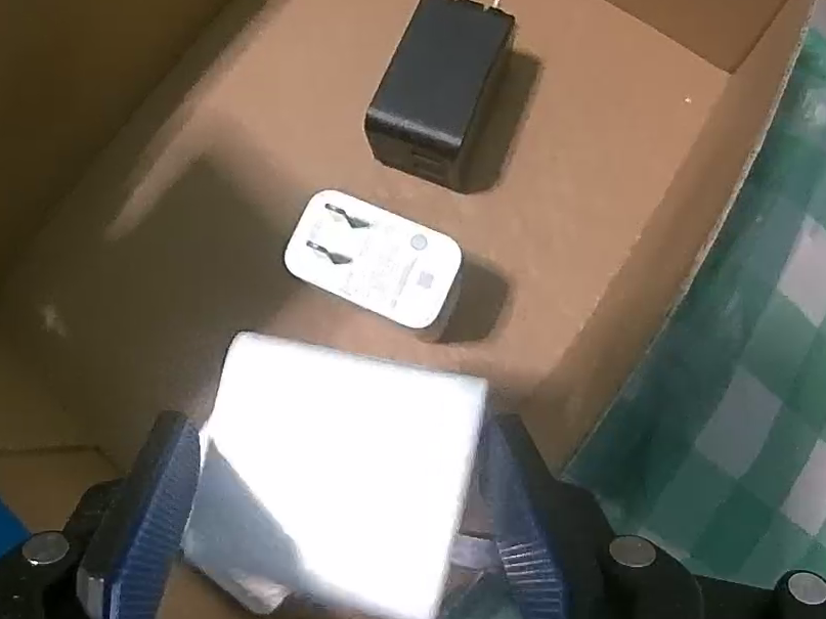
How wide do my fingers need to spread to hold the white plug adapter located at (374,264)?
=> about 1.2in
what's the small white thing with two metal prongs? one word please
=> charger
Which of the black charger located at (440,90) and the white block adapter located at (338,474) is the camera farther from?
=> the black charger
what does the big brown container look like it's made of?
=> brown cardboard
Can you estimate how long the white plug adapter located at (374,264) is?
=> about 2.0in
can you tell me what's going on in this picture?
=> a gripper is holding a bright white block-shaped object over a cardboard box that has a white plug adapter and a black one inside, with a green and white checkered cloth off to the side.
